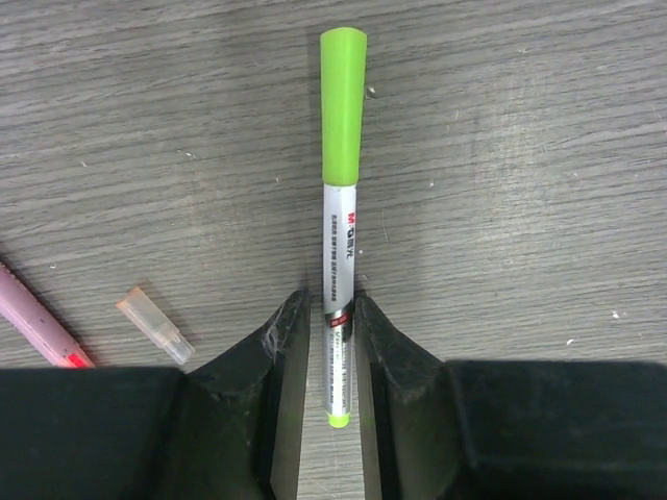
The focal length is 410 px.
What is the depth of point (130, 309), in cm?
14.6
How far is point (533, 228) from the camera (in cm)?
13.8
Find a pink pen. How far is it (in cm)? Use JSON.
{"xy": [19, 306], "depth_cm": 14.4}
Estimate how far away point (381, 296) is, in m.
0.149
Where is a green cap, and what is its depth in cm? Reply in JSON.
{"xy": [341, 44], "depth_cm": 10.4}
